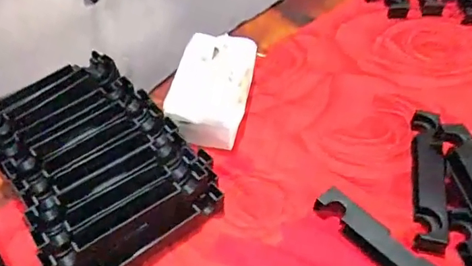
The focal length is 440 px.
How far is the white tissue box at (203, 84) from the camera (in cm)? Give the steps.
Endpoints: (229, 35), (192, 144)
Actual span: about 15.4 cm
Apparent span = sqrt((229 - 192)^2 + (144 - 35)^2) = 115 px
Depth = focal length * actual span / apparent span = 440 * 15.4 / 115 = 58.9 cm
